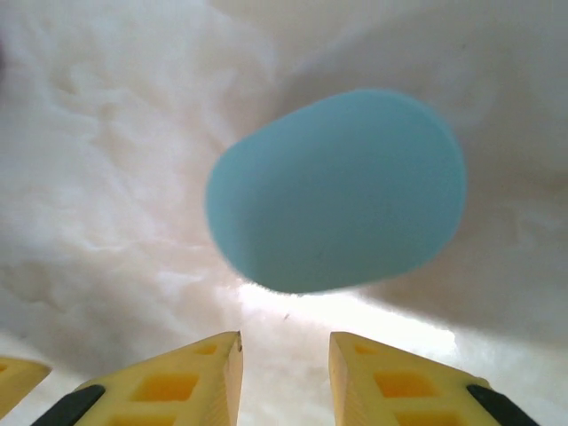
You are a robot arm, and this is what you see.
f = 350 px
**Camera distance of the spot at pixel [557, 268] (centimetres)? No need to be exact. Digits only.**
8

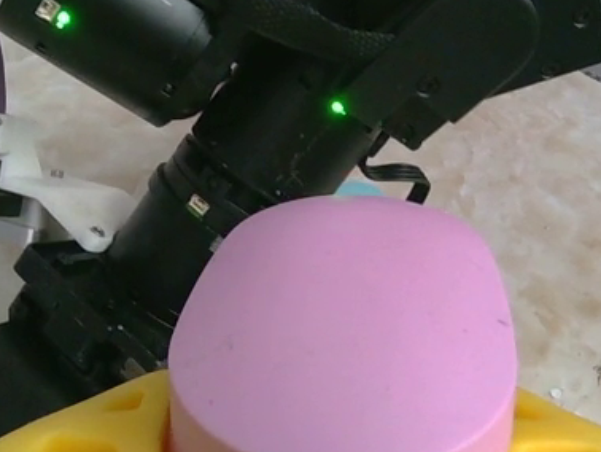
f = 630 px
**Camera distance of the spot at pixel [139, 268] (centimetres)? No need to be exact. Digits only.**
22

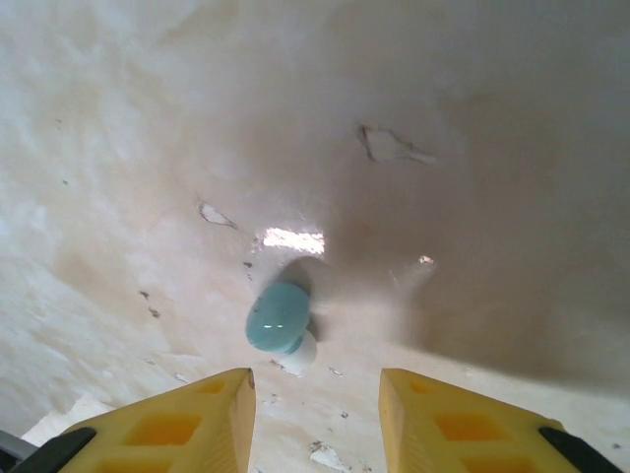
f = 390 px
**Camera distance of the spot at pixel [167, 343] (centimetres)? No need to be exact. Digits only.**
15

